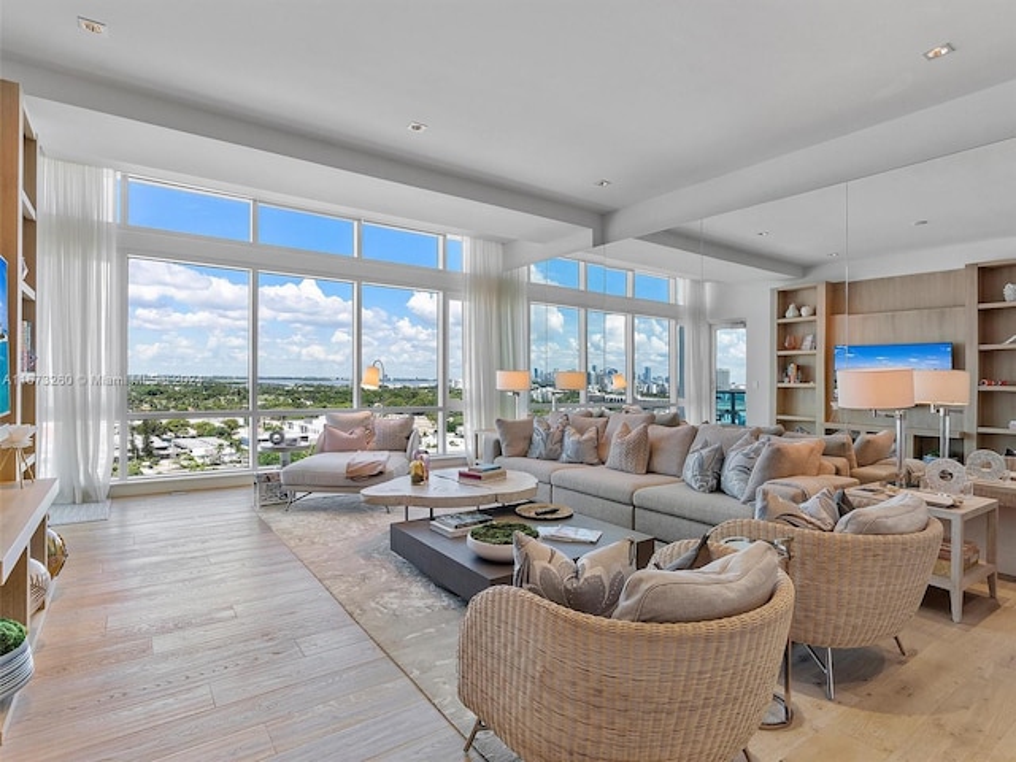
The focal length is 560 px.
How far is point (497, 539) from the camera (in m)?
2.908
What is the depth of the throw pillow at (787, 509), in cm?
229.7
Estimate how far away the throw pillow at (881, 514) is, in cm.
217.4
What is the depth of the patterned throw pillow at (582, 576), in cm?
162.4
